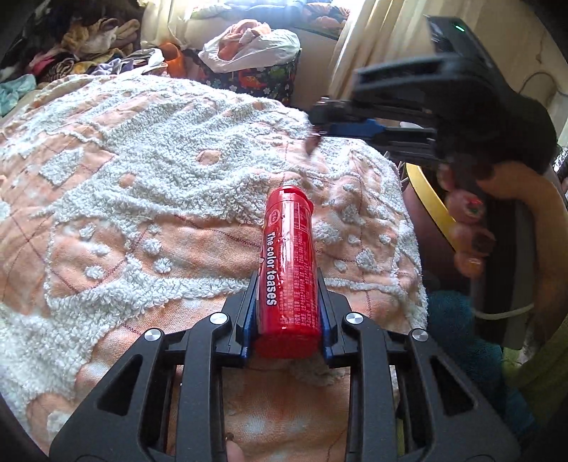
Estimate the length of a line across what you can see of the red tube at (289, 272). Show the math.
True size ≈ 2.5 cm
Endpoints: (259, 271), (316, 274)
Size in the image = √((316 - 259)² + (274 - 271)²) = 57 px
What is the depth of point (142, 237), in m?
0.11
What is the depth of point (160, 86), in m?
0.23
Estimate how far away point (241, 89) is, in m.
0.89
